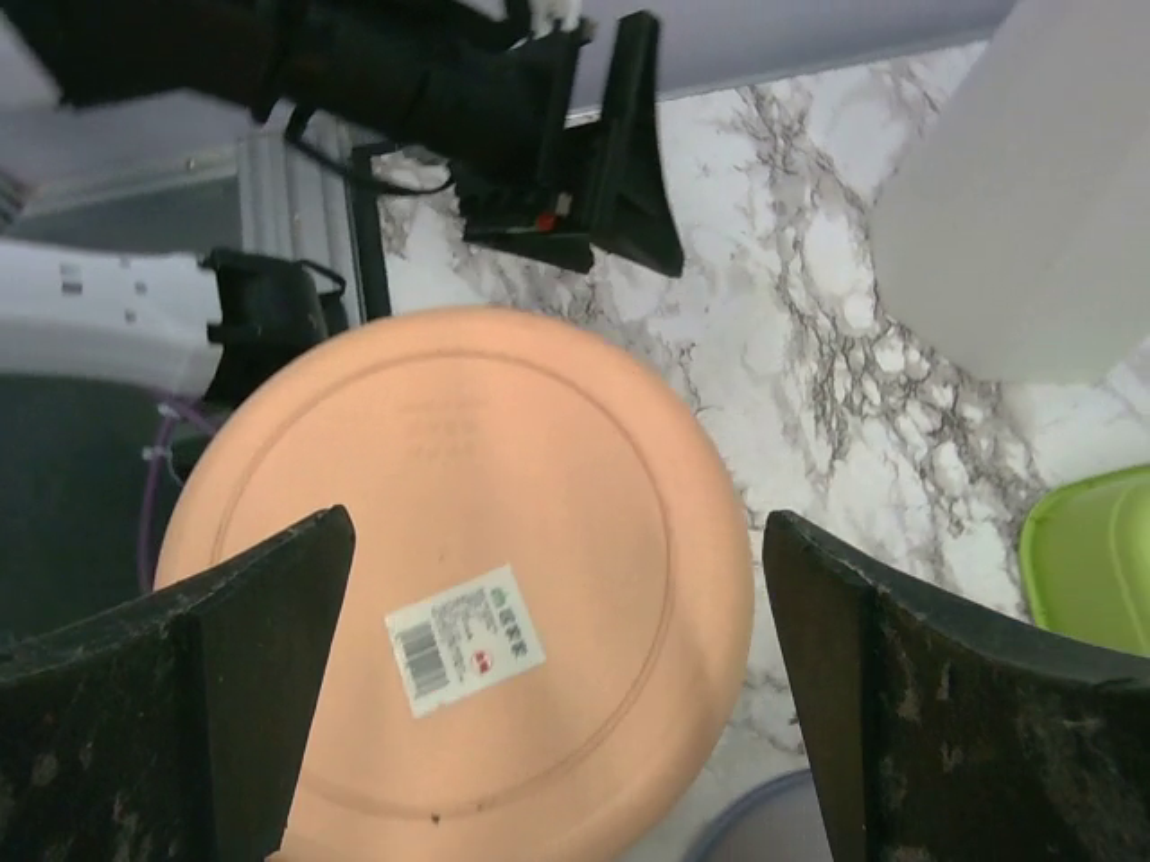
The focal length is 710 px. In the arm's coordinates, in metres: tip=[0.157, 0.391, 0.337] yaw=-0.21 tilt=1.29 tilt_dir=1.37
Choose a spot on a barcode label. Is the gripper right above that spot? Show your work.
Barcode label: pixel (466, 642)
Spot straight below the gripper: (567, 601)
Gap right in the picture ≈ -0.031 m
Gap up in the picture ≈ -0.012 m
Picture right, in the arm's axes = (cos(yaw), sin(yaw)) = (cos(-0.21), sin(-0.21)) = (0.978, -0.208)
Picture up, in the arm's axes = (-sin(yaw), cos(yaw)) = (0.208, 0.978)
Move = gap right × picture right + gap up × picture up = -0.031 × (0.978, -0.208) + (-0.012) × (0.208, 0.978) = (-0.033, -0.005) m
Target = tip + move = (0.157, 0.391) + (-0.033, -0.005) = (0.124, 0.386) m
Length of the move = √((-0.033)² + (-0.005)²) = 0.033 m
Lined up (within 0.02 m)? 0.033 ≥ 0.02, so no
